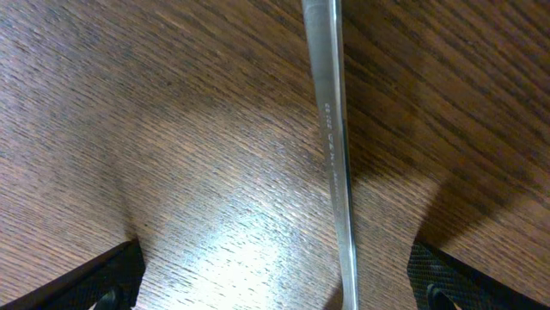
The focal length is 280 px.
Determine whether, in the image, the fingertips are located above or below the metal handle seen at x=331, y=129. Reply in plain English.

In the image, the fingertips are below the metal handle seen at x=331, y=129.

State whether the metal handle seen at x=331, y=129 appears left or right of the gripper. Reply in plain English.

Easy: right.

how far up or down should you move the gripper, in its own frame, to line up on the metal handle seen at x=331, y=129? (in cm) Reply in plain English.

Approximately 4.5 cm up.

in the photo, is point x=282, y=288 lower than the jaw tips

Yes.

